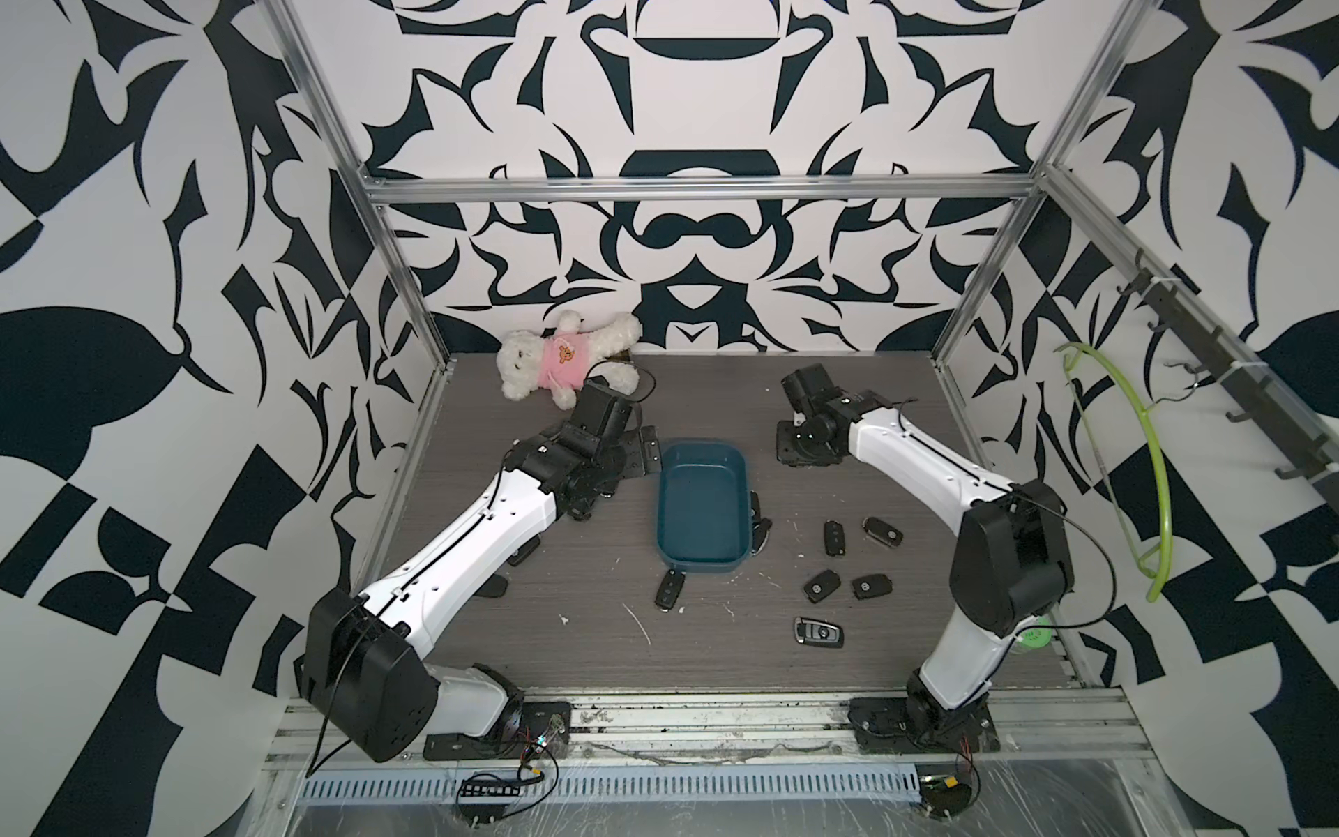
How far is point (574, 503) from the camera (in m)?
0.560
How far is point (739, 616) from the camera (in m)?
0.860
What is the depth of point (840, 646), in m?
0.821
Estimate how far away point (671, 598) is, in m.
0.863
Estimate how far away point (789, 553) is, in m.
0.923
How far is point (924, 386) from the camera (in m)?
1.192
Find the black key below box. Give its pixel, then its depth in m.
(672, 582), 0.879 m
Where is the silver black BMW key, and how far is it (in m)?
(807, 630), 0.830 m
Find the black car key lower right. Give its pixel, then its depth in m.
(863, 586), 0.874 m
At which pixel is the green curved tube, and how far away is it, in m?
(1088, 347), 0.840 m
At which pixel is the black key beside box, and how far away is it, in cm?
(761, 525), 95.0 cm
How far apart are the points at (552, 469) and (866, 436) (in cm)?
36.3
